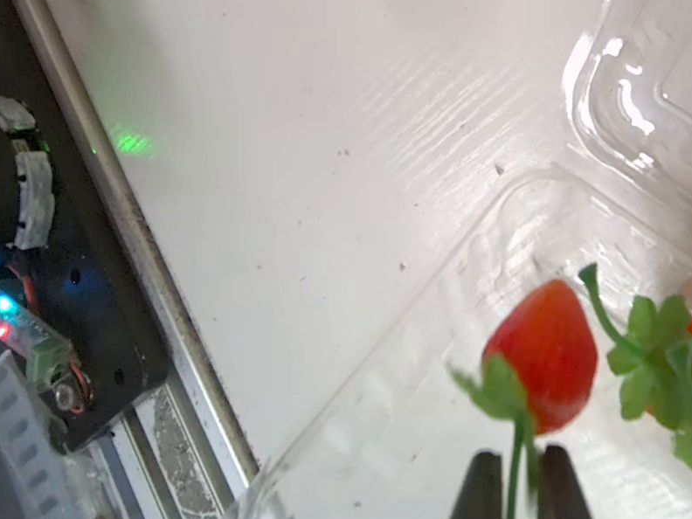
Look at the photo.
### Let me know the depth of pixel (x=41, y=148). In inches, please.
10.6

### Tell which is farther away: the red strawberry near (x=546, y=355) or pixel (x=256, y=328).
pixel (x=256, y=328)

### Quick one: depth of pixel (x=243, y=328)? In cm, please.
22.9

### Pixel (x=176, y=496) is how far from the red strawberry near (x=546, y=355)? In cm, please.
19.7

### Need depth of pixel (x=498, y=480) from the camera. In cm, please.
8.9

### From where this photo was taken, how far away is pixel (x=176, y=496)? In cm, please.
26.7

